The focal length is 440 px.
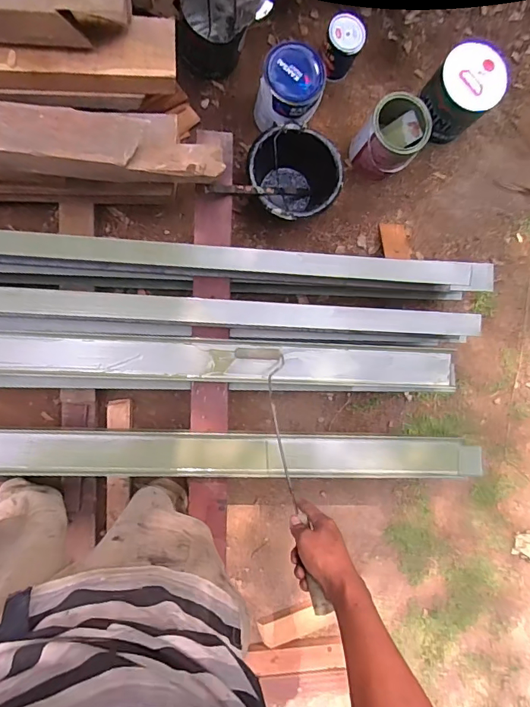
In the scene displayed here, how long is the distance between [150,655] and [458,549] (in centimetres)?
125.4

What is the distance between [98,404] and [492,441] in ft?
3.882

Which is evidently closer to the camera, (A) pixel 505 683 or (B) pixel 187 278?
(B) pixel 187 278

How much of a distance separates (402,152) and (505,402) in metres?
0.825

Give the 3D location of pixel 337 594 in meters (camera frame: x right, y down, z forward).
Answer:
(0.087, 0.289, 0.530)

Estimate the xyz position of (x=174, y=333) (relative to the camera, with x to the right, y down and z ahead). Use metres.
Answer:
(-0.214, -0.049, 1.050)

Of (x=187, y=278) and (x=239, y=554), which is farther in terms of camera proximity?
(x=239, y=554)

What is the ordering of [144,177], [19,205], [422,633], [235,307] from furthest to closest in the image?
1. [422,633]
2. [19,205]
3. [235,307]
4. [144,177]

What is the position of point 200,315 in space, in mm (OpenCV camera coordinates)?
(-154, -90, 1053)

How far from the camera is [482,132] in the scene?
1424mm

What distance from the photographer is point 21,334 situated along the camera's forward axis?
1003 millimetres

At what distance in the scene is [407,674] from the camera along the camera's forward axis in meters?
0.440

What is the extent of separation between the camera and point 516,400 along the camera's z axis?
1407 millimetres

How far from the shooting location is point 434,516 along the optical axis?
1.340 meters

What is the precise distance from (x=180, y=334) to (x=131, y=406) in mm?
306

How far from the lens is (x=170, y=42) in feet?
3.390

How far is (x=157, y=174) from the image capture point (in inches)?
37.01

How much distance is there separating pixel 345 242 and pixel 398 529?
88.3 centimetres

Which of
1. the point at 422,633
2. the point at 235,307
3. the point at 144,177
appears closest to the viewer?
the point at 144,177

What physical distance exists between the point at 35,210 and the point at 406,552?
1.460 m

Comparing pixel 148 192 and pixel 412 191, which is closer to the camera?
pixel 148 192

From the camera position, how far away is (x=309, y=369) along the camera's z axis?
3.423ft

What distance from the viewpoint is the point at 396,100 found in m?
1.196
